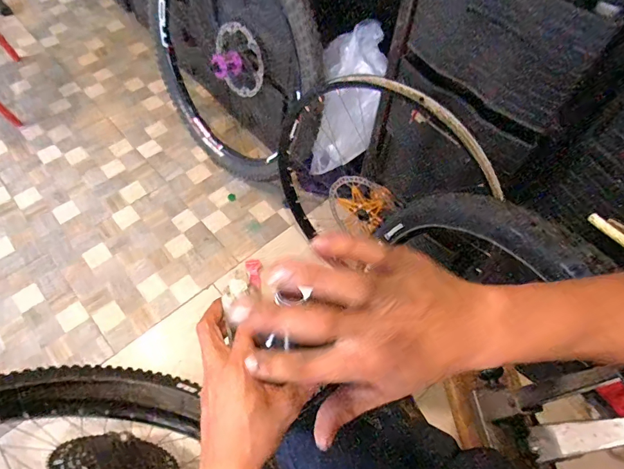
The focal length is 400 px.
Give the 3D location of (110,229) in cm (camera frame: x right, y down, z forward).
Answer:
(-63.1, -1.7, 126.8)

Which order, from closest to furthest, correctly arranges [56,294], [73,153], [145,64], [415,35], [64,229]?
[415,35], [56,294], [64,229], [73,153], [145,64]

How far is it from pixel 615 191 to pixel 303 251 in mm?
766

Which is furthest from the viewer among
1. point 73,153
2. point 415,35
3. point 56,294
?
point 73,153

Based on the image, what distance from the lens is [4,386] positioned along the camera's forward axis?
2.583ft

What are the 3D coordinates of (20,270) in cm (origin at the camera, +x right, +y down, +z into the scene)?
(-84.1, 10.5, 116.8)

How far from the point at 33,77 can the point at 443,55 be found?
1.644 m

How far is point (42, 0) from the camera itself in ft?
6.065

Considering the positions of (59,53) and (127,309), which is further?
(59,53)

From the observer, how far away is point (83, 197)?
1.316 metres

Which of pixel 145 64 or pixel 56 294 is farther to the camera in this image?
pixel 145 64

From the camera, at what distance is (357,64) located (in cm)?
96.0

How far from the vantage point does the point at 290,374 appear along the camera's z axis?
0.272 m

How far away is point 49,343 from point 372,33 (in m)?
1.119

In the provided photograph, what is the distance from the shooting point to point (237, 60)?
1.167 m

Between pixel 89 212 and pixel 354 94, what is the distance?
0.916 m

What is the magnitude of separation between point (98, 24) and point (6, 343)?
1.424 metres

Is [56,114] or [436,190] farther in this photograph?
[56,114]

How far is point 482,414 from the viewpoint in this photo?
0.880 metres

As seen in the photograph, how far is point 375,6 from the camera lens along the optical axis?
87.4 cm

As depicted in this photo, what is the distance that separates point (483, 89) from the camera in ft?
2.249

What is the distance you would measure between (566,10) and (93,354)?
121.7 cm

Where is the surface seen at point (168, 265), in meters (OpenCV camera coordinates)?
(-0.427, 0.091, 1.204)
